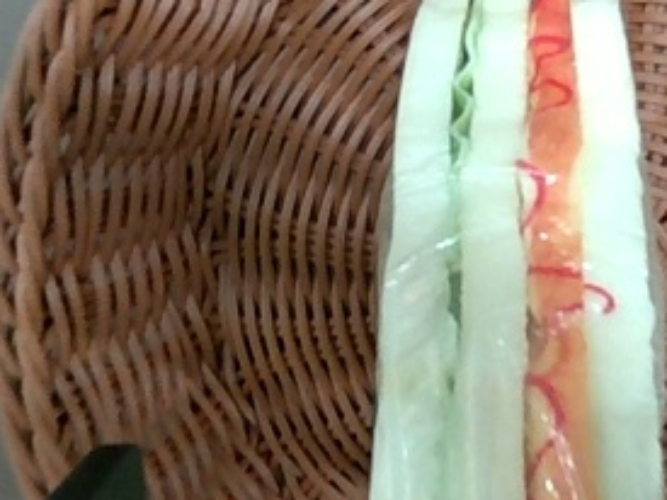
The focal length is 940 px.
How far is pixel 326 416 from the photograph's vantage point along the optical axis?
0.27 meters

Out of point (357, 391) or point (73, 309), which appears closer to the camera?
point (73, 309)

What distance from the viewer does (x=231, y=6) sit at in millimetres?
233

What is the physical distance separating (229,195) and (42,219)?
0.05m

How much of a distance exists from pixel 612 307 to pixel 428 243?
1.45 inches

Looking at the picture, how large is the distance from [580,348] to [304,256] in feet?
0.35

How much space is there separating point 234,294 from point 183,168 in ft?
0.12

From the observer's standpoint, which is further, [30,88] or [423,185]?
[30,88]

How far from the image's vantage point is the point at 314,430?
0.877 ft

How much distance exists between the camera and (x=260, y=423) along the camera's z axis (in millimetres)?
271

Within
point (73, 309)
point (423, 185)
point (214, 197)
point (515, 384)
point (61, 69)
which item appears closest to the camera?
point (515, 384)

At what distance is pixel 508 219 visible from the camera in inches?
6.90

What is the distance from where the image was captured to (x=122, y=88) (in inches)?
9.01

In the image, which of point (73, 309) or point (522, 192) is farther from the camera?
point (73, 309)

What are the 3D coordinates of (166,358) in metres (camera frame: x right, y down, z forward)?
(-0.042, 0.027, 0.259)

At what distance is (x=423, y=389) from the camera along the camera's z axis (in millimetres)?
166

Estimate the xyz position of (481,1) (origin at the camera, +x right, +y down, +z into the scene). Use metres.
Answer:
(0.033, -0.055, 0.203)

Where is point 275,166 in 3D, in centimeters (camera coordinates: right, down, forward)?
(-1.5, -2.2, 25.4)

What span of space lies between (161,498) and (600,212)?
0.460 ft

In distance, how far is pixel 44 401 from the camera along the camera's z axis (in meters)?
0.23

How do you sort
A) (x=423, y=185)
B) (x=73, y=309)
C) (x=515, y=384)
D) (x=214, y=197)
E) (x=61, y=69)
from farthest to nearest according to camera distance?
(x=214, y=197), (x=73, y=309), (x=61, y=69), (x=423, y=185), (x=515, y=384)

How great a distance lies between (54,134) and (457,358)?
0.11 metres

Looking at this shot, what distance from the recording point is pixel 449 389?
164mm
